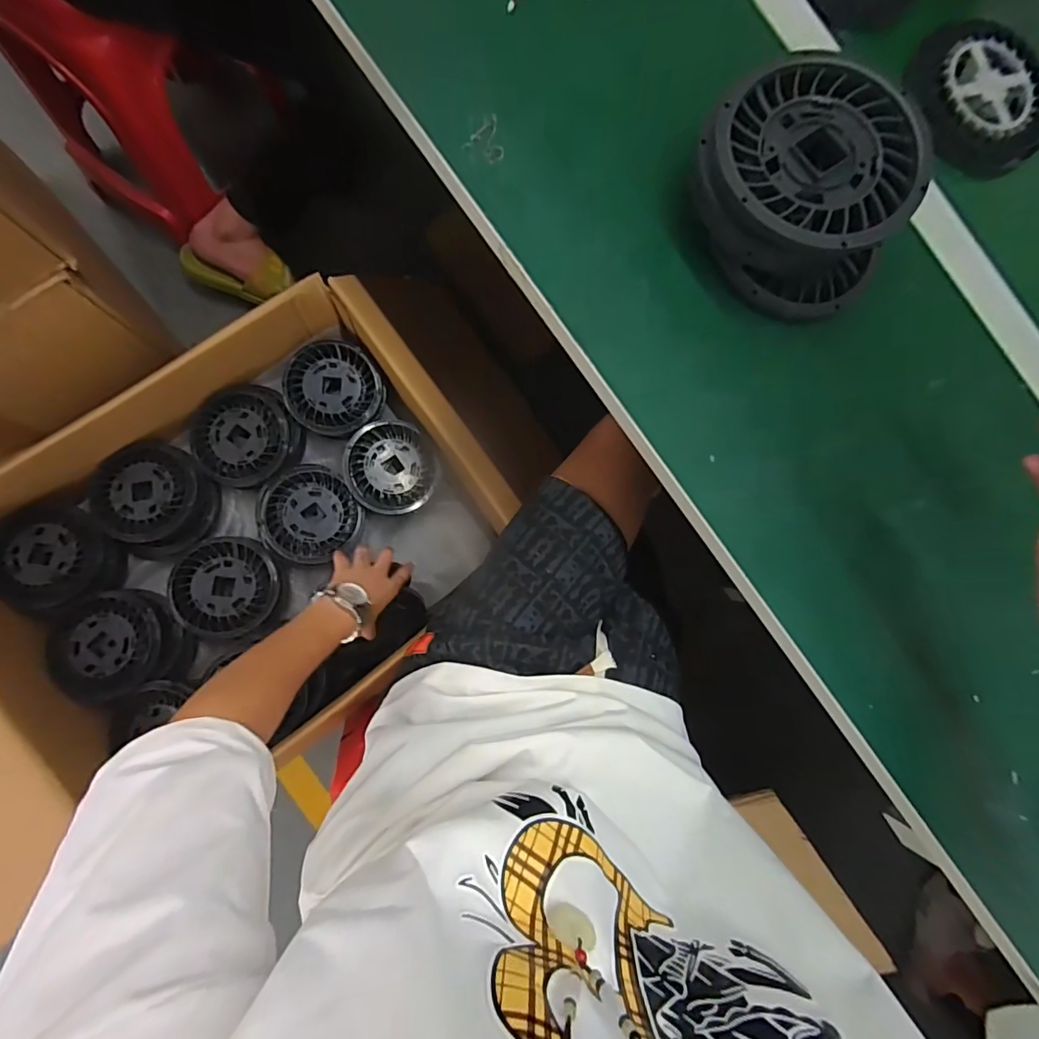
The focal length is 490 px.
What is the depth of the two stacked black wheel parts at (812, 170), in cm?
33.3
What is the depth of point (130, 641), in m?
0.61
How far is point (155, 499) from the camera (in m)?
0.65
